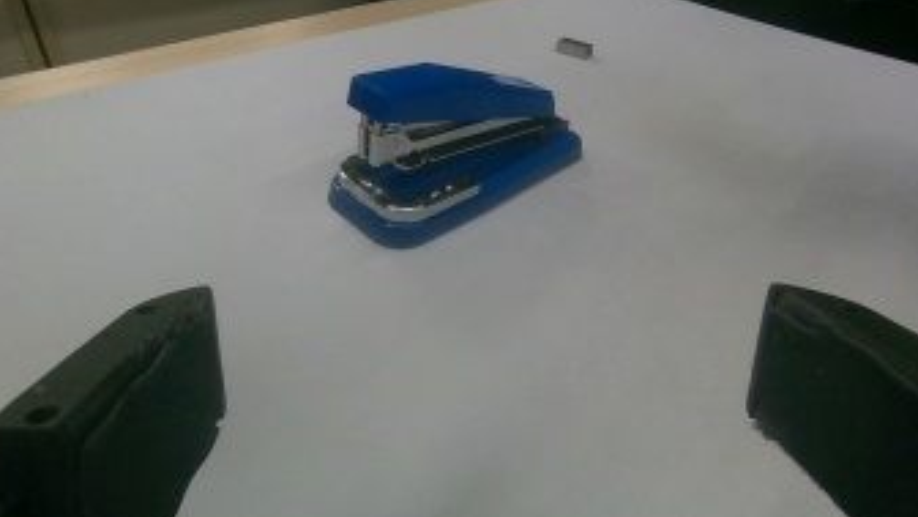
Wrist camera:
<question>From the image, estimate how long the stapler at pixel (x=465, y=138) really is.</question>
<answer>Around 10.8 centimetres.</answer>
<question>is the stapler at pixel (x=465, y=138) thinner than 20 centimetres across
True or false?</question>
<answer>True.</answer>
